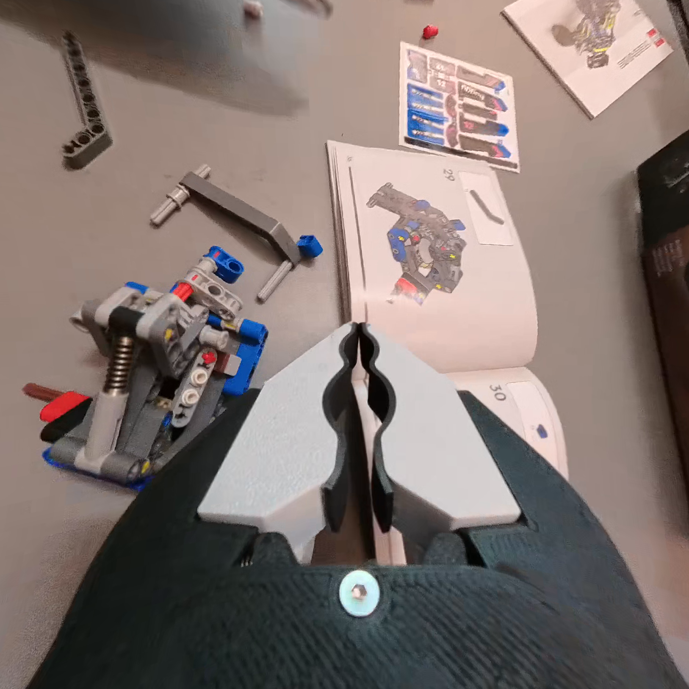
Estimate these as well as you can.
- Estimate the camera's range to the point at (168, 327). (in cm) Leave out the unit.
= 10.3
- distance camera the point at (195, 167)
(in cm) Leave out the unit.
= 17.8
- Now find how far the point at (63, 428) is from the point at (168, 327). (in cm) Leave out the unit.
= 6.2
- depth from camera for the point at (323, 501)
(in cm) Leave out the unit.
= 7.0
- Straight-line distance, the point at (195, 167) to the point at (90, 253)? (in cm) Leave out the unit.
= 6.5
- What's nearer the camera in this picture, the point at (615, 155) or the point at (63, 428)?
= point at (63, 428)
- Give me the depth of the point at (60, 609). (in cm) Leave out the unit.
= 12.7
